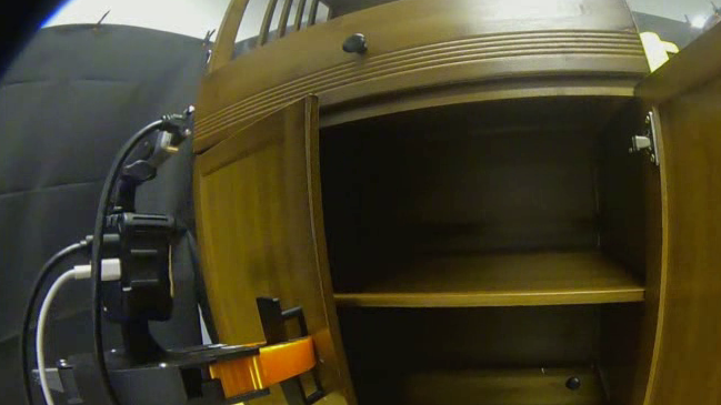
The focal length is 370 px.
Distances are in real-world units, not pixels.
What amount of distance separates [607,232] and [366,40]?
1.553ft

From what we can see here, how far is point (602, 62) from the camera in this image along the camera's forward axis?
25.1 centimetres

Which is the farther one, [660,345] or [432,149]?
[432,149]

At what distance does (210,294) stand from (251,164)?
8.88 inches

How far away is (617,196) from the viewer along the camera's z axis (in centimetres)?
38.2

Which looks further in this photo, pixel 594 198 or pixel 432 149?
pixel 432 149

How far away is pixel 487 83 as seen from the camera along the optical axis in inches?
11.95

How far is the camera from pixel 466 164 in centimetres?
65.5

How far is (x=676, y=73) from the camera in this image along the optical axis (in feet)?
0.540

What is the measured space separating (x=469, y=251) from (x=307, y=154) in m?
0.441

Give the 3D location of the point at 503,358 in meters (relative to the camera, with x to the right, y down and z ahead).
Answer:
(0.287, 0.365, 0.621)

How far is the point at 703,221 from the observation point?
0.149 m

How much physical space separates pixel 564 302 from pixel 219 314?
44.0cm

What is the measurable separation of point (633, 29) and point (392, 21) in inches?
9.76

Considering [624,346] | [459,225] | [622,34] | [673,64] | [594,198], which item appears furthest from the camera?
[459,225]

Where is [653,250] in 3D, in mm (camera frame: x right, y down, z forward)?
(246, 34, 224)

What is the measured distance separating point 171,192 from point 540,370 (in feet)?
3.747

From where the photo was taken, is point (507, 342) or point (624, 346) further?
point (507, 342)

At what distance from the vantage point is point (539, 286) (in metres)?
0.312

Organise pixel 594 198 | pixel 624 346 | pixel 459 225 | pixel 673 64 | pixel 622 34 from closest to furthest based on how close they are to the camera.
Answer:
pixel 673 64 < pixel 622 34 < pixel 624 346 < pixel 594 198 < pixel 459 225

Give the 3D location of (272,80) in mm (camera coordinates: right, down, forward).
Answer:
(-118, -174, 413)

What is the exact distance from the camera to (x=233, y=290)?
42.2 centimetres

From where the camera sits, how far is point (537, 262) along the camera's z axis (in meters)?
0.440
